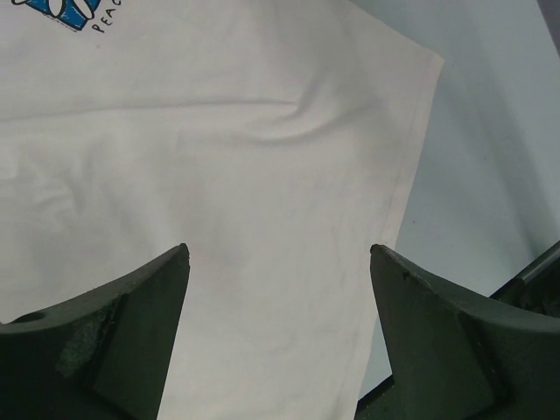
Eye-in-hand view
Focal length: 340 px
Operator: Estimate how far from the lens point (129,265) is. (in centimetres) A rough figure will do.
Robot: 28 centimetres.
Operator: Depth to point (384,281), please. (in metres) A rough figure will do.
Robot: 0.13 metres.
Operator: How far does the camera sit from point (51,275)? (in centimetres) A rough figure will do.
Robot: 26 centimetres.
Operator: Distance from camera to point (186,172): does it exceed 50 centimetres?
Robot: No.
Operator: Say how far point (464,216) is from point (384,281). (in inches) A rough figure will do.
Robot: 15 inches.
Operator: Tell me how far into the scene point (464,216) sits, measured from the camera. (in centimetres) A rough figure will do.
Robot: 44 centimetres.
